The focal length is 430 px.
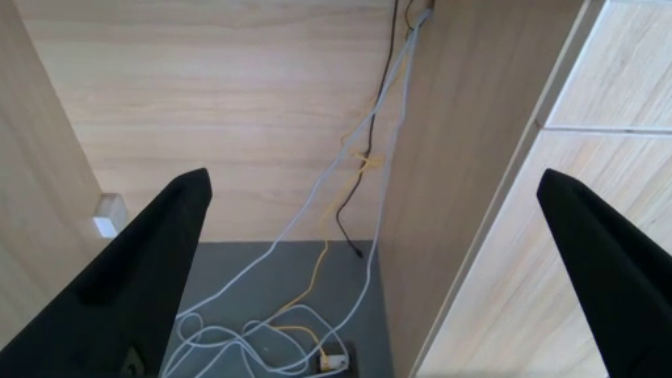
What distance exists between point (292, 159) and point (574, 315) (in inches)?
26.76

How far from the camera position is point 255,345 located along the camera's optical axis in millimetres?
1098

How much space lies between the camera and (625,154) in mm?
443

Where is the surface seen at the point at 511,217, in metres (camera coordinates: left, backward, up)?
(-0.205, -0.511, -0.033)

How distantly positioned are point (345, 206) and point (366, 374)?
42.5cm

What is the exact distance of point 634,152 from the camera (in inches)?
17.38

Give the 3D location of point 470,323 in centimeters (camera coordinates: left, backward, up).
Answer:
(-21.7, -70.2, -21.6)

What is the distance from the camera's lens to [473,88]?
57.7cm

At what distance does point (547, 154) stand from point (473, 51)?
205 millimetres

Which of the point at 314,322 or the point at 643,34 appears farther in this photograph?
the point at 314,322

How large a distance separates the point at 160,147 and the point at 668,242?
980 mm

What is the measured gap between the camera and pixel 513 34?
46.7 cm

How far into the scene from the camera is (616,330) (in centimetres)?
9.5

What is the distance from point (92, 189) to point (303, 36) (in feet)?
2.083

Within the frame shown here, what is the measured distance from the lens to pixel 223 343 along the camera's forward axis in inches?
43.18

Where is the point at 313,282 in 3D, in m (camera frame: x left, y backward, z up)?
(0.058, -1.209, -0.257)

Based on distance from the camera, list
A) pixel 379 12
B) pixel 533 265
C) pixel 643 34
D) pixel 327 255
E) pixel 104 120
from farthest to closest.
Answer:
1. pixel 327 255
2. pixel 104 120
3. pixel 379 12
4. pixel 533 265
5. pixel 643 34

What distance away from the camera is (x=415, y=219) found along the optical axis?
2.810ft

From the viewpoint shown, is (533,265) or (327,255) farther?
(327,255)

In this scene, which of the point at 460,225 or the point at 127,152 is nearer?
the point at 460,225

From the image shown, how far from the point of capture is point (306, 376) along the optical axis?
105.3 centimetres

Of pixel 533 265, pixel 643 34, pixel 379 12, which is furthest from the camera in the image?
pixel 379 12

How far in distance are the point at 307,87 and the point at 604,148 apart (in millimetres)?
630
